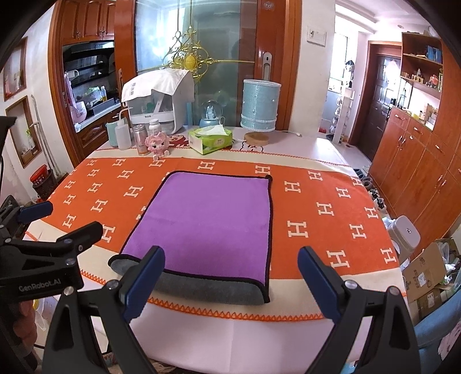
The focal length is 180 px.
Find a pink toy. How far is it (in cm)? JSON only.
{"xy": [157, 143], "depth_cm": 54.3}
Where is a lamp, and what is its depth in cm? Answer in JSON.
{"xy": [260, 104], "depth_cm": 54.0}
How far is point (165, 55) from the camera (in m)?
0.605
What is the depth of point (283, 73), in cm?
61.1
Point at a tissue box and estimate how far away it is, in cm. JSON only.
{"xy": [204, 144], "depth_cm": 56.3}
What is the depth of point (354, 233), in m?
0.353
